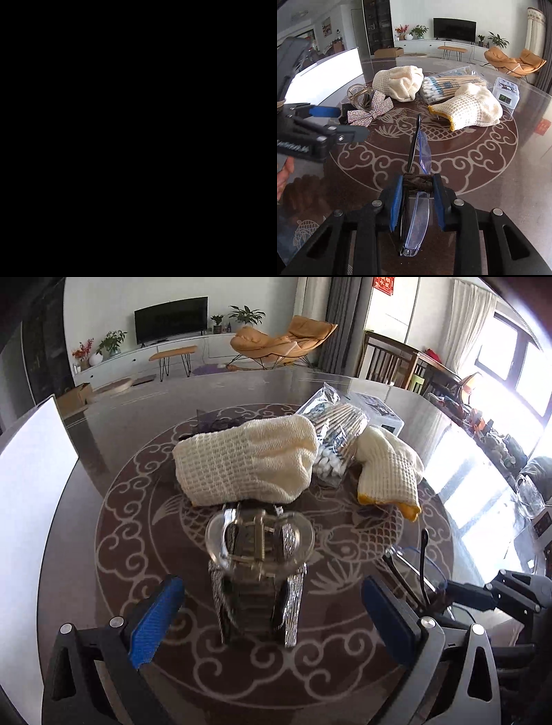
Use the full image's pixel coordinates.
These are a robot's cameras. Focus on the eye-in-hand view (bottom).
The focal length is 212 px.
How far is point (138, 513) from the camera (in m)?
0.152
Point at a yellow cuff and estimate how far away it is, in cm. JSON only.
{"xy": [410, 511], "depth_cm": 14.9}
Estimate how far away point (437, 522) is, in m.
0.175
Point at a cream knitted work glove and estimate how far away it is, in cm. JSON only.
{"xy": [245, 460], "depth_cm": 13.3}
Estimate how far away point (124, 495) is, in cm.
16.2
